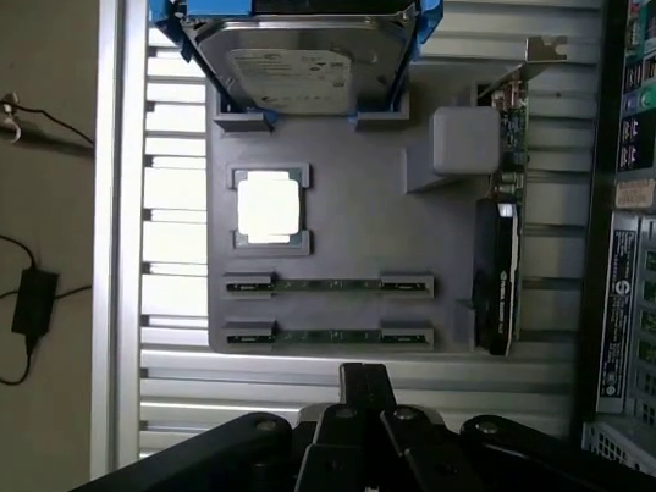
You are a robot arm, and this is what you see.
pixel of the square silver processor: x=268, y=206
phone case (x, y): can't see any phone case
the spot at pixel x=270, y=432 depth: 10.0 centimetres
can see the silver hard drive: yes
